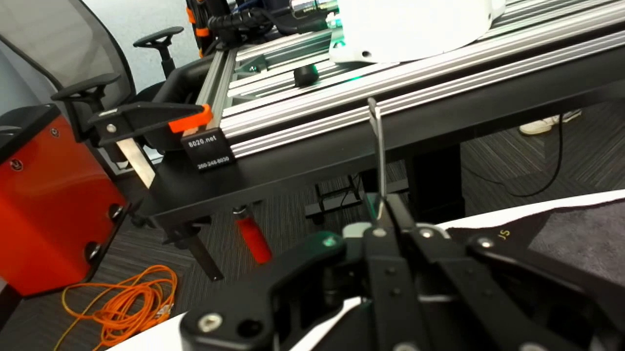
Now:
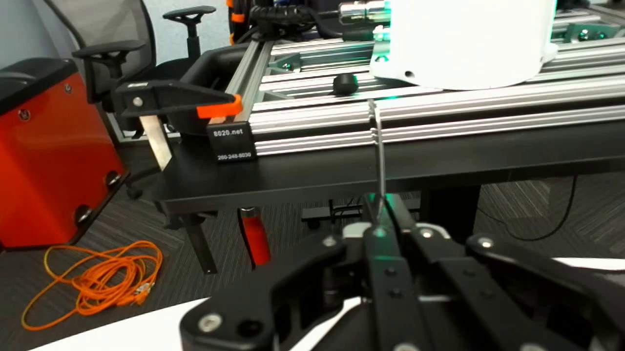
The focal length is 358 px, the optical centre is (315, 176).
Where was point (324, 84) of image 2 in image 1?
[289, 79]
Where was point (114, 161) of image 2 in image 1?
[113, 194]
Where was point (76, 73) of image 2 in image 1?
[60, 115]
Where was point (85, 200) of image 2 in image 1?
[92, 237]
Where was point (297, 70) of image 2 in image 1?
[263, 71]
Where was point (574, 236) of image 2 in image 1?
[575, 184]
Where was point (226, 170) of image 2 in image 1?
[209, 177]
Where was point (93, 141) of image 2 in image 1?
[90, 179]
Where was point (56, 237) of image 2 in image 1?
[71, 277]
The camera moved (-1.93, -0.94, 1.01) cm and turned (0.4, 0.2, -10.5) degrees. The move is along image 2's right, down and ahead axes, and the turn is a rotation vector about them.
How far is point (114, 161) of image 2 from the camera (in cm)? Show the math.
Same point in image 1: (113, 194)
Lens distortion: small
With the camera's turn undone = (113, 194) rotated by (-0.4, -0.2, 10.5) degrees = (111, 159)
Shift in x = 111 − 114 = -3 px, too small to triangulate
Depth by eye ≈ 193.1 cm
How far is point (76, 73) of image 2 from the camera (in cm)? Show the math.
Same point in image 1: (60, 115)
Lens distortion: small
With the camera's turn undone = (60, 115) rotated by (-0.4, -0.2, 10.5) degrees = (74, 72)
Shift in x = 74 − 76 = -2 px, too small to triangulate
Depth by eye ≈ 170.6 cm
